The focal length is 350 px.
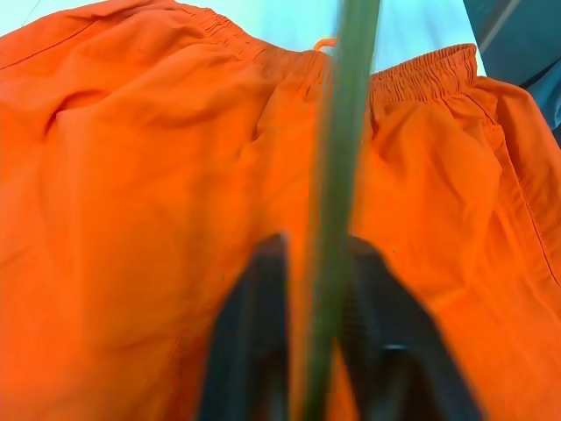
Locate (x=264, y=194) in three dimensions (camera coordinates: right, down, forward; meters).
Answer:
(-0.009, -0.009, 0.182)

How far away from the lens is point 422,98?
0.751 ft

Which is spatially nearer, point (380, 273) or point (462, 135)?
point (380, 273)

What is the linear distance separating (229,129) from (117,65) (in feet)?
0.265

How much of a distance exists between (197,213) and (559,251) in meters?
0.199

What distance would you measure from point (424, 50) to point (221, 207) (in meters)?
0.234

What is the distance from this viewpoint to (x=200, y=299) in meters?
0.156

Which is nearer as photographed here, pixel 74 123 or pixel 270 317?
pixel 270 317

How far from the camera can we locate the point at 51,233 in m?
0.163

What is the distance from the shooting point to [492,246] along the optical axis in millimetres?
192

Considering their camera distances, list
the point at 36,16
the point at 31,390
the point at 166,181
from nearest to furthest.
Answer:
the point at 31,390
the point at 166,181
the point at 36,16

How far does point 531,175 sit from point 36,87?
29.6 cm

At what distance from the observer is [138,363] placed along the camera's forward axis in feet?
0.465

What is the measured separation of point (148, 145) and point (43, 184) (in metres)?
0.055

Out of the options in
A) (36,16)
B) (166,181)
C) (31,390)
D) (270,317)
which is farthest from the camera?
(36,16)

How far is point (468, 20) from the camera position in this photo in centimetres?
31.9

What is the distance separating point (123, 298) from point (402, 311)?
0.417 feet

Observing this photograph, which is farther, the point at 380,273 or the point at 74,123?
the point at 74,123

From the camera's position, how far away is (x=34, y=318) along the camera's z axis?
147 millimetres

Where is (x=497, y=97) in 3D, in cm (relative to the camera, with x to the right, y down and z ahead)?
(14.6, -7.7, 23.0)

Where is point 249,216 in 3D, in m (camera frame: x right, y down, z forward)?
(-0.016, 0.002, 0.176)

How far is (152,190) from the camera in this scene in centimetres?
17.6

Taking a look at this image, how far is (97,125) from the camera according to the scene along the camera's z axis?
0.183m
